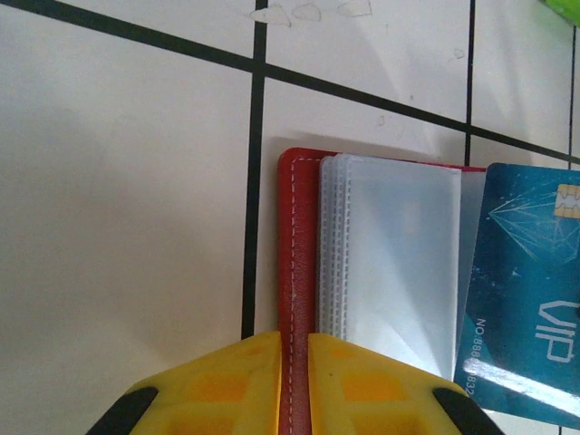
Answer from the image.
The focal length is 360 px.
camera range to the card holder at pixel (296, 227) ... 9.8cm.
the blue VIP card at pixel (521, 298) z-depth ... 12.2cm.
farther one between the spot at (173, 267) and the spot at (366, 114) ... The spot at (366, 114).
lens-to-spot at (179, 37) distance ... 8.8cm.
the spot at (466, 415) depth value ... 5.6cm.
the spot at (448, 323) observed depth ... 12.5cm.
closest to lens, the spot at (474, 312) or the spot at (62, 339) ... The spot at (62, 339).
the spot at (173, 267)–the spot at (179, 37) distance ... 5.7cm.
